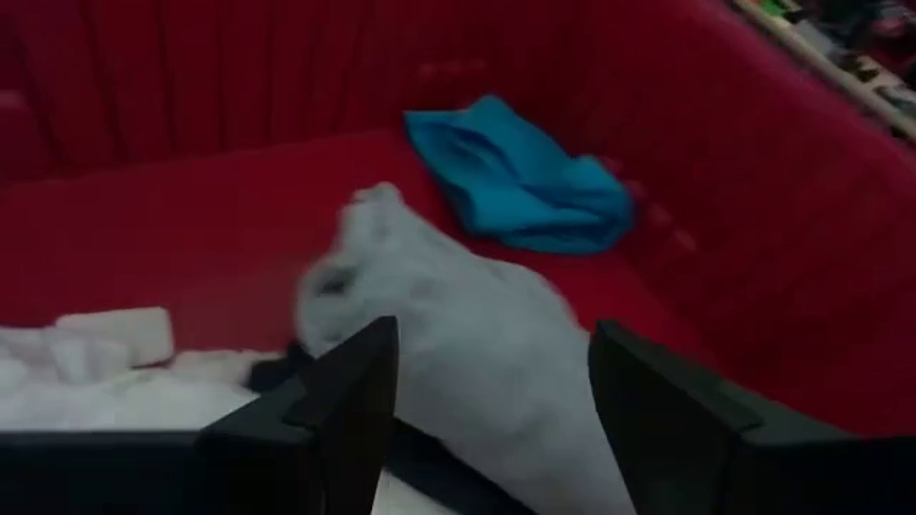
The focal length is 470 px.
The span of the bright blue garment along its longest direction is 22.1 centimeters.
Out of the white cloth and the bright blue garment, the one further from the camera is the bright blue garment.
